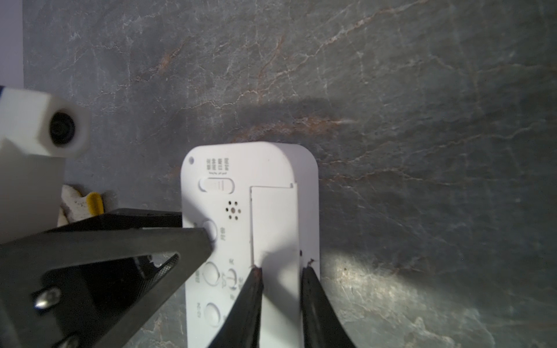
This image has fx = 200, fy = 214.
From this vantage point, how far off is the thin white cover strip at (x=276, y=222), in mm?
91 mm, roughly.
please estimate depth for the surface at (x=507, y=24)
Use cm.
It's roughly 9 cm from the lens.
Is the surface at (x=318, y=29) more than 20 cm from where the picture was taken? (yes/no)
no
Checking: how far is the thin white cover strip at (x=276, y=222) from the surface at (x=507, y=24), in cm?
The distance is about 14 cm.
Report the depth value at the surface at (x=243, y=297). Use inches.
Approximately 3 in.
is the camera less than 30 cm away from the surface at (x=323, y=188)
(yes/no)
yes
